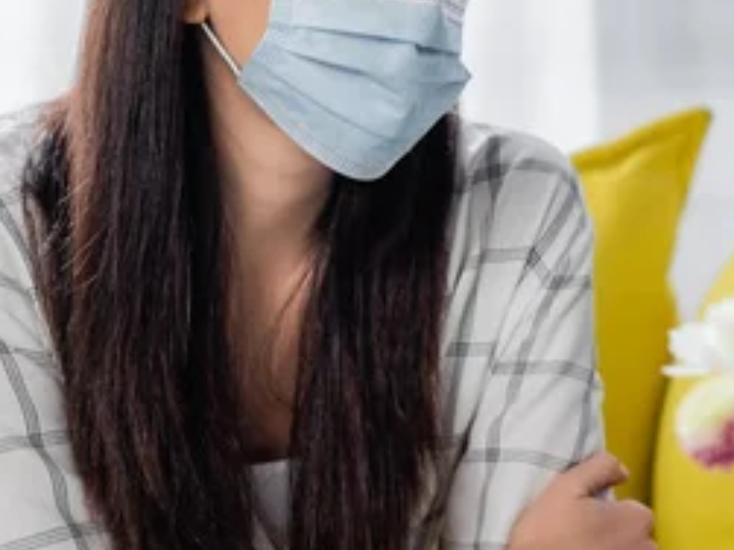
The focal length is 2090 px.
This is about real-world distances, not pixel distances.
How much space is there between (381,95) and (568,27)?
0.99m

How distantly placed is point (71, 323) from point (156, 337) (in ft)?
0.20

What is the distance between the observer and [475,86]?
2.45 m

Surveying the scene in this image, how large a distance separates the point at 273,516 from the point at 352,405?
107 mm

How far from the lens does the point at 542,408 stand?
147cm

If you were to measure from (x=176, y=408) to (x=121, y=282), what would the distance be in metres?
0.10

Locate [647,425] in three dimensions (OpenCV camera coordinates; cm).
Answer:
(26, 14, 193)

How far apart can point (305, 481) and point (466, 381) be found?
0.14m

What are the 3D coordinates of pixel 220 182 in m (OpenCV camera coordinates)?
(-0.11, -0.07, 1.57)

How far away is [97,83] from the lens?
59.4 inches

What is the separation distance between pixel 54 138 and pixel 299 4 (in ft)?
0.75

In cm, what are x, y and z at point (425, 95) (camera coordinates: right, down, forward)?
(4, -13, 151)

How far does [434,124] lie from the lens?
1.57m

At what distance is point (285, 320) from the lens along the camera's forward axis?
1.58 metres

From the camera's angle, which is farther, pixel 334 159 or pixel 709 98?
pixel 709 98

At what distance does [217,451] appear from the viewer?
4.83 ft

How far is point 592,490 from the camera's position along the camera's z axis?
4.76 feet

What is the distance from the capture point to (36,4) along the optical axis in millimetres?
2408

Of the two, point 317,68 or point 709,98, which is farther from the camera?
point 709,98

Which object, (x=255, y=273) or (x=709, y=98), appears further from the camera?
(x=709, y=98)

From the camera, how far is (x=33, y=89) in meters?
2.40
